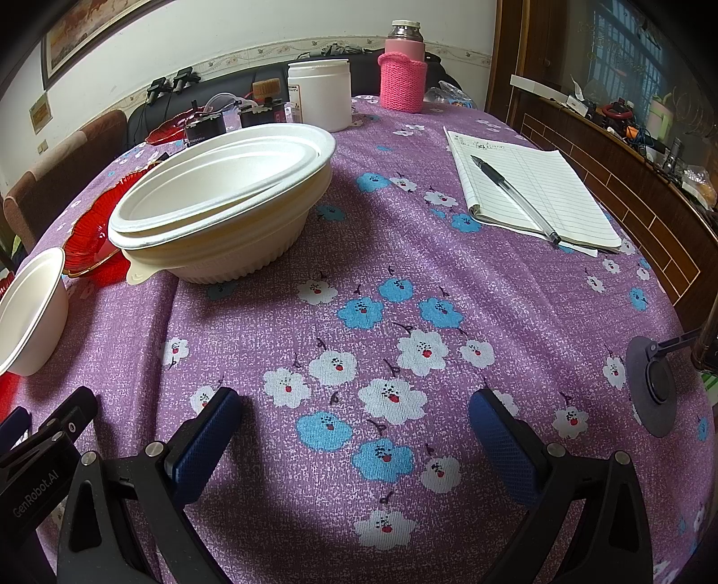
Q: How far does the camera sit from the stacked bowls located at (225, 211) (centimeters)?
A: It's about 9.6 cm away.
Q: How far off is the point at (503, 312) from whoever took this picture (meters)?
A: Maybe 0.135 m.
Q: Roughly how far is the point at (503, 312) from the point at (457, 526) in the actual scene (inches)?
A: 4.3 in
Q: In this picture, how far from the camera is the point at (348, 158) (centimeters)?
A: It's about 22.8 cm away.
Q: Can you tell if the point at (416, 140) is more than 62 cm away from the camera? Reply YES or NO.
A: NO.
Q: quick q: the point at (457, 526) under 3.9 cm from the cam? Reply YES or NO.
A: NO.
